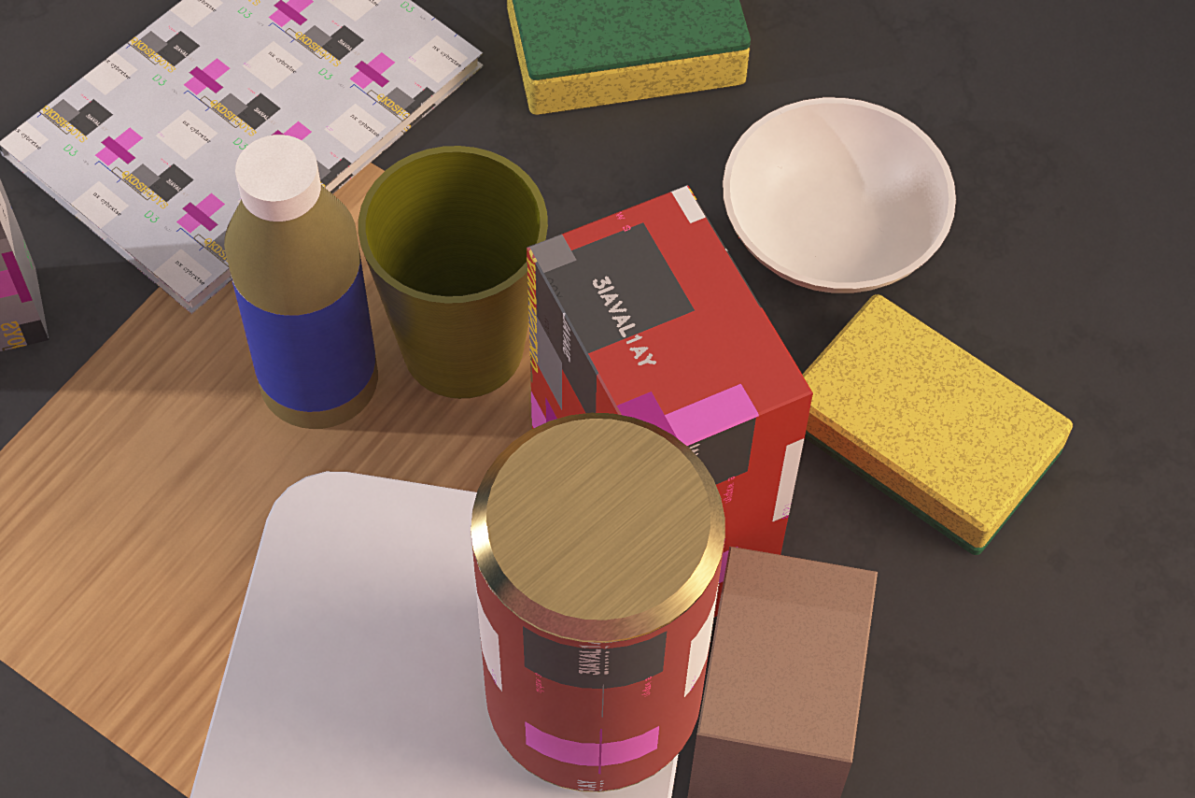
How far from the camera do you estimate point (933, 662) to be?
0.853 meters

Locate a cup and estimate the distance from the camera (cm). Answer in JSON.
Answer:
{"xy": [454, 249], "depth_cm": 90.6}

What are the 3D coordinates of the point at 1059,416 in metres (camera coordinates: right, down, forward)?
(0.191, 0.007, 0.881)

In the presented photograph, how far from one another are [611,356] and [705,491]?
0.602ft

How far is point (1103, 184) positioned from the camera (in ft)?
3.183

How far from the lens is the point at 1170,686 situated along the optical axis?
849 mm

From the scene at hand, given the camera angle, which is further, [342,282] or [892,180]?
[892,180]

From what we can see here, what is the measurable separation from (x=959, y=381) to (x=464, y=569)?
11.62 inches

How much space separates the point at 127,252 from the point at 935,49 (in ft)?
1.274

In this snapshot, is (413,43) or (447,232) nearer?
(447,232)

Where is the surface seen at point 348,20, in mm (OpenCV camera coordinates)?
(-117, -178, 999)

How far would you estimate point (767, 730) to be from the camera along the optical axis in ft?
2.500

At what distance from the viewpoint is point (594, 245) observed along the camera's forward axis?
75.2cm

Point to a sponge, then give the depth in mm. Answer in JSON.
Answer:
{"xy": [930, 423], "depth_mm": 878}

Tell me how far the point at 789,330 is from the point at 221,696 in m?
0.363

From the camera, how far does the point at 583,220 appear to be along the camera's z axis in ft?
3.139

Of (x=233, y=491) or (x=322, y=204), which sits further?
(x=233, y=491)

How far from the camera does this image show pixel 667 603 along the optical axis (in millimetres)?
537

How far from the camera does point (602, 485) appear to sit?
1.812 ft
